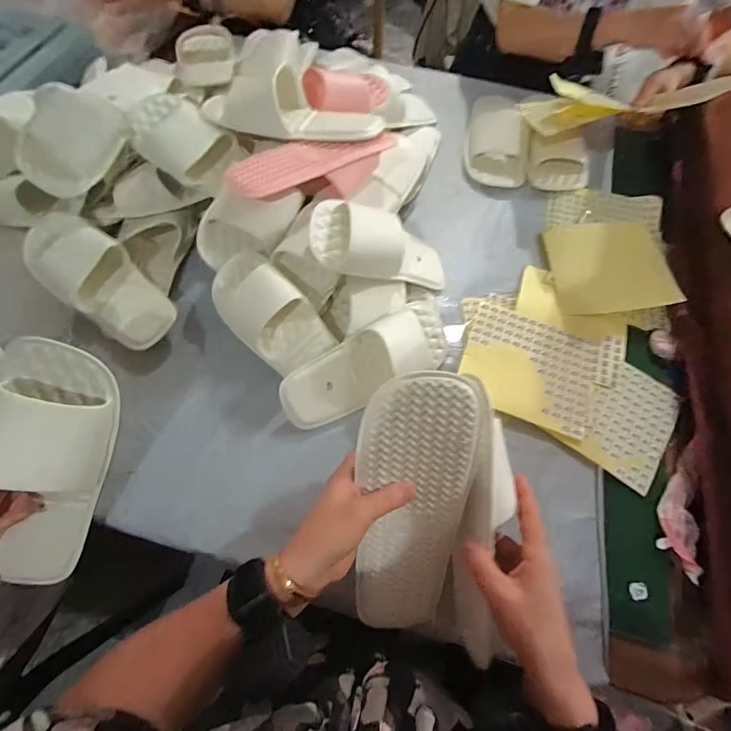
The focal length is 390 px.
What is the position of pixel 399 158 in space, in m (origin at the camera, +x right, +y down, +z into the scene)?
(0.056, -0.341, 0.644)

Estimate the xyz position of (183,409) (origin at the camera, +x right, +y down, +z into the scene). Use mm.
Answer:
(-231, 55, 494)

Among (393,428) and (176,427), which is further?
(176,427)

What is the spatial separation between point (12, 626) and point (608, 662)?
78.4 centimetres

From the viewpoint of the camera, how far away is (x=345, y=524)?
0.337 meters

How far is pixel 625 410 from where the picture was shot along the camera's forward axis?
1.684 ft

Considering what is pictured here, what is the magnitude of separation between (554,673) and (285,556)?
0.228 m

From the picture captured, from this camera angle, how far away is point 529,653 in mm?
309

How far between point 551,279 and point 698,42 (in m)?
0.419

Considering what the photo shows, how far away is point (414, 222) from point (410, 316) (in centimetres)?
24.3

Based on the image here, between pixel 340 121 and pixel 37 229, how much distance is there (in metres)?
0.438

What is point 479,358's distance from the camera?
53.0 centimetres

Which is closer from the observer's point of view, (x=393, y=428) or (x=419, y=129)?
(x=393, y=428)

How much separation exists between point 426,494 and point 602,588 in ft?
0.793

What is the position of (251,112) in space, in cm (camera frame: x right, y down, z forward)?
(-15.5, -34.4, 53.1)

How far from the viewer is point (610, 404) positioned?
515 millimetres

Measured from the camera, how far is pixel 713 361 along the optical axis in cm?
48.5

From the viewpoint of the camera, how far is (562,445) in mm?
489

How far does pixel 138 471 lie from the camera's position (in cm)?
46.8

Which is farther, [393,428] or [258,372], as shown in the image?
[258,372]

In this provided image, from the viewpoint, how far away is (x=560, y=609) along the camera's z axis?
1.050 feet

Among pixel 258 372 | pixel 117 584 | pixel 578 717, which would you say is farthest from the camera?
pixel 117 584

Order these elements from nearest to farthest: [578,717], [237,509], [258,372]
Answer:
[578,717] → [237,509] → [258,372]
